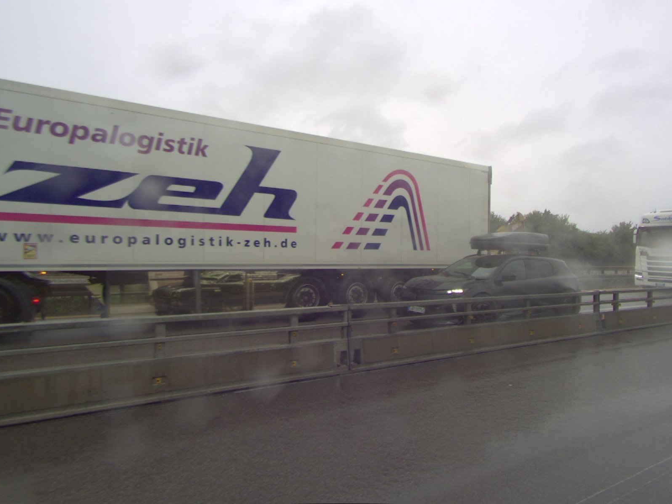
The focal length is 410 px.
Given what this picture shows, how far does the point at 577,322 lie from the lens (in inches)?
312

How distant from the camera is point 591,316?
834 cm

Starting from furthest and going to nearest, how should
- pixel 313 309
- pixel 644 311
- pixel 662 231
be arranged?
1. pixel 662 231
2. pixel 644 311
3. pixel 313 309

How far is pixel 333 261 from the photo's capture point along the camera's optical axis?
31.0ft

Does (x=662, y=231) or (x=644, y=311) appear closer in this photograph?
(x=644, y=311)

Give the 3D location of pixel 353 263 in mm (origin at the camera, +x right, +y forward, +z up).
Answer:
(405, 9724, -266)

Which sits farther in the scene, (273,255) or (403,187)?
(403,187)

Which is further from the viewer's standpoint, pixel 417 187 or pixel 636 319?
pixel 417 187

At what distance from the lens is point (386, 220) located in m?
10.1

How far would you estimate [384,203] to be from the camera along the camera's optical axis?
33.1 feet

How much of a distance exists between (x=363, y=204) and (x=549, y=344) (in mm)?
4893

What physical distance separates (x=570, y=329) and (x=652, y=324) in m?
3.01

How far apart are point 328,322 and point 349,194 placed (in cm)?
493

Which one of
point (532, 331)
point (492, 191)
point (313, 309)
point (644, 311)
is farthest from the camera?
point (492, 191)

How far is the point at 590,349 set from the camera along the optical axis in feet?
28.2

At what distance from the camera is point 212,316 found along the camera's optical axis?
179 inches

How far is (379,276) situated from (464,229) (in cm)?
318

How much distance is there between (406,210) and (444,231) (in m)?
1.57

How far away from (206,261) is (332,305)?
3.76 m

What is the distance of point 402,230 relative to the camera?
33.7 ft

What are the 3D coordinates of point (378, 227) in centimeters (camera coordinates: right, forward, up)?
(104, 1005, 59)

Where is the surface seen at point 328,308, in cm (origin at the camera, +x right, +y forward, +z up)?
(-9, 526, -69)

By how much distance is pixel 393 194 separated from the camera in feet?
33.7
